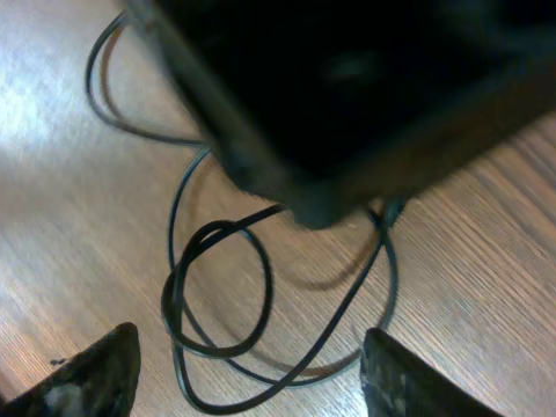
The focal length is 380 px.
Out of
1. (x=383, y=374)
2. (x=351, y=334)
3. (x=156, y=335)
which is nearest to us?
(x=383, y=374)

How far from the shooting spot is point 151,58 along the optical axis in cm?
19.8

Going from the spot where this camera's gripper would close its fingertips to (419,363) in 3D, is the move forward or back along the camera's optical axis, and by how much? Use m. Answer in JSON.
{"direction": "back", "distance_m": 0.020}

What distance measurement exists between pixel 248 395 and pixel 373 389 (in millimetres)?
140

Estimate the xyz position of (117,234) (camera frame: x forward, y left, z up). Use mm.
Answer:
(215, 95, -15)

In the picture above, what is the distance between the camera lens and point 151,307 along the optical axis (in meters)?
0.215

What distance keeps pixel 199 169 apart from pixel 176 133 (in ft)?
0.077

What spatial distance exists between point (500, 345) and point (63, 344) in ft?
0.813

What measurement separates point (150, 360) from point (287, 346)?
0.283ft

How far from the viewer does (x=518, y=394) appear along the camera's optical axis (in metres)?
0.174

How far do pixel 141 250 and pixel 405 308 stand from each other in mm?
144

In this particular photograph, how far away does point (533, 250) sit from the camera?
167mm

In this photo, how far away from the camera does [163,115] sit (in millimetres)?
200

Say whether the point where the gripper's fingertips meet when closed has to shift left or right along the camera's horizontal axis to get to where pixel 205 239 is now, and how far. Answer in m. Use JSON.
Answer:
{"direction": "left", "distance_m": 0.033}

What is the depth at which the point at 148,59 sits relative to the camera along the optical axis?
199 mm

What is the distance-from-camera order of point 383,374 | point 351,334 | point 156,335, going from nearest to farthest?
point 383,374 → point 351,334 → point 156,335

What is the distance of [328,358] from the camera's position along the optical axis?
0.193m

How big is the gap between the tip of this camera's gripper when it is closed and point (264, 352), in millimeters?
115

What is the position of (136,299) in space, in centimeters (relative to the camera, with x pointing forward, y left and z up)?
(21.7, 8.4, -5.4)

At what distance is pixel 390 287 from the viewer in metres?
0.183

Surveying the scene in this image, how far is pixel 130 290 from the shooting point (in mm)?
217

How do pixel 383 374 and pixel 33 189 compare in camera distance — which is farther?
pixel 33 189

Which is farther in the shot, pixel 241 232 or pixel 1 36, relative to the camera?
pixel 1 36

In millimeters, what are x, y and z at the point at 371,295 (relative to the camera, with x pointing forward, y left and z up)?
(185, -45, -42)

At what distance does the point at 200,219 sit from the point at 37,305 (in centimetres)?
13.4

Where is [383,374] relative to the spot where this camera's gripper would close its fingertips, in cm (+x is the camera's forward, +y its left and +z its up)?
(-1.4, -2.9, -0.1)
